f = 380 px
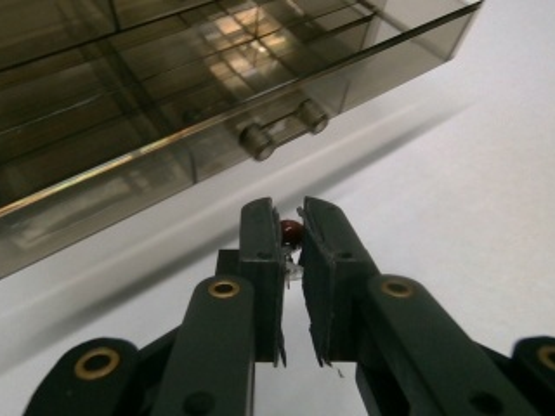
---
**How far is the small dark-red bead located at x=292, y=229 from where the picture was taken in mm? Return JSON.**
{"estimate_mm": 105}

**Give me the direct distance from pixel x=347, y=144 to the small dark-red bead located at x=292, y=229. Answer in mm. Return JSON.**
{"estimate_mm": 120}

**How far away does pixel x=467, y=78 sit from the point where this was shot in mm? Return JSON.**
{"estimate_mm": 254}

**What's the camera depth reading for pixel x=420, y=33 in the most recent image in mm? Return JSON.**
{"estimate_mm": 159}

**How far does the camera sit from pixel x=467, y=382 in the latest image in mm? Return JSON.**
{"estimate_mm": 52}

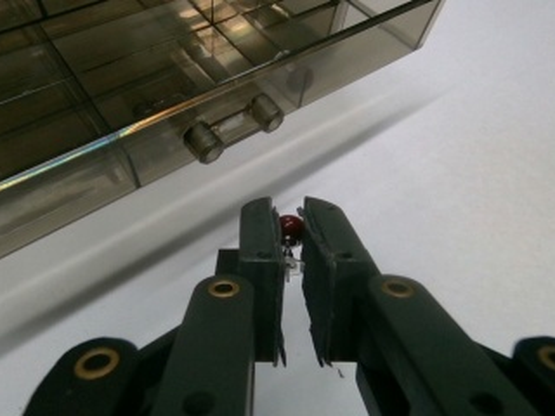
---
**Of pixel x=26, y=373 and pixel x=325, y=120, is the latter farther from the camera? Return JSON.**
{"estimate": true}

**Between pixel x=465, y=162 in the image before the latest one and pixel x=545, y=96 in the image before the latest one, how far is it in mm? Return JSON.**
{"estimate_mm": 90}

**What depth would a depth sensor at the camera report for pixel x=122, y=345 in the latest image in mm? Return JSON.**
{"estimate_mm": 60}

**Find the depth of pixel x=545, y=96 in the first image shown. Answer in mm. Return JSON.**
{"estimate_mm": 251}

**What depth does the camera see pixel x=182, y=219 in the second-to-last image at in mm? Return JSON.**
{"estimate_mm": 176}

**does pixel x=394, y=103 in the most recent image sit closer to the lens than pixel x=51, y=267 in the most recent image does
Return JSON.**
{"estimate": false}

